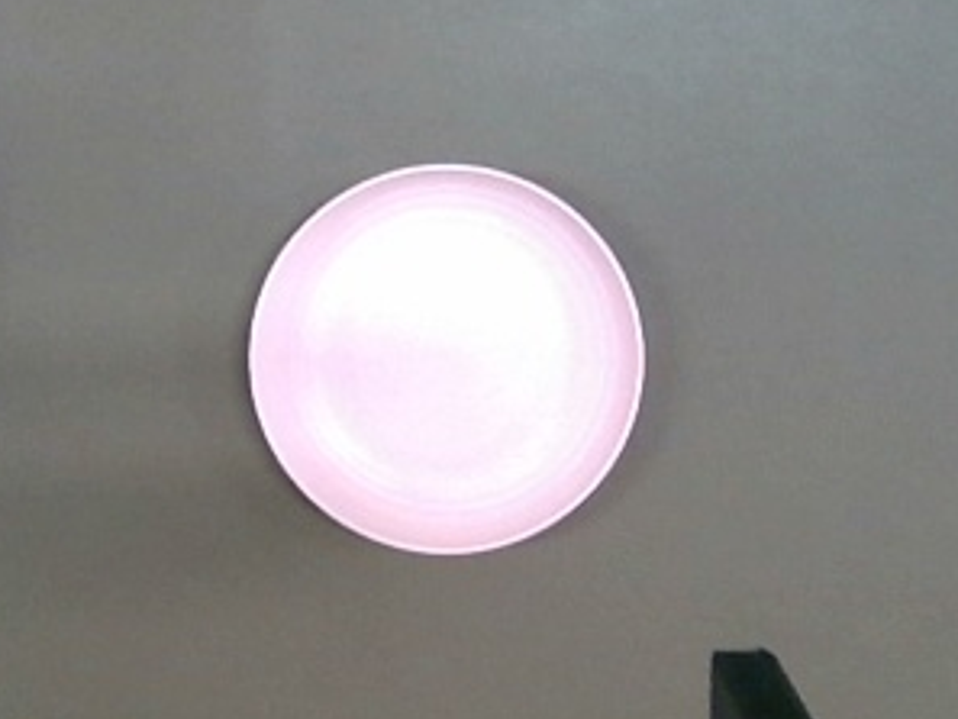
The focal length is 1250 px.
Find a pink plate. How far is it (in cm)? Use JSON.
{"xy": [443, 346], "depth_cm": 64.1}
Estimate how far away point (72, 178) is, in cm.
64.8
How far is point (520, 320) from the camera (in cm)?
63.9
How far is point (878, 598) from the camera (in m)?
0.65
